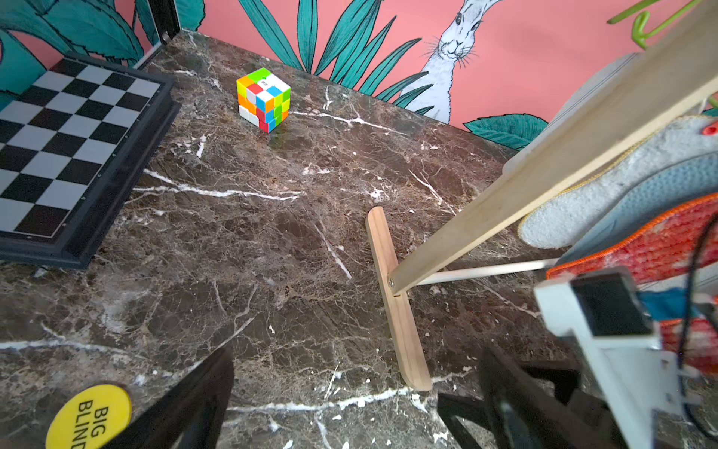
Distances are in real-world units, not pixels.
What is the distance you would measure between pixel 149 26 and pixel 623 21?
0.842 m

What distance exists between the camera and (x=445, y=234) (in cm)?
22.6

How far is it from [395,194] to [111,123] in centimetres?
38.0

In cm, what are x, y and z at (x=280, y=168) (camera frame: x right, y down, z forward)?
(-10.8, -6.8, 37.7)

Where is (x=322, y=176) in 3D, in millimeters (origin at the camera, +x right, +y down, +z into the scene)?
(-48, -61, 395)

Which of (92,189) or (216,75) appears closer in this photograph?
(92,189)

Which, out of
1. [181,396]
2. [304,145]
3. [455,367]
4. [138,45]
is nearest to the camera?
[181,396]

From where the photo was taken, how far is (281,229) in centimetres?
33.0

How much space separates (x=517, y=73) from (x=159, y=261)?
0.677m

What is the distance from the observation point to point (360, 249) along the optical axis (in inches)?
13.83

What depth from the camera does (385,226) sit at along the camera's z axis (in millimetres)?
369

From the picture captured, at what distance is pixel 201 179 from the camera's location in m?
0.332

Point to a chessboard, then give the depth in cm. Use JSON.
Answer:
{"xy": [66, 128], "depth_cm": 27.4}

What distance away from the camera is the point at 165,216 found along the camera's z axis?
0.969 ft

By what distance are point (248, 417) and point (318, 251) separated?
172 mm

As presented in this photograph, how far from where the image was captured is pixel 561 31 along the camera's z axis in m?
0.453

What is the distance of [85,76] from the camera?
12.27 inches

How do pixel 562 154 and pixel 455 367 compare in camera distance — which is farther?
pixel 455 367
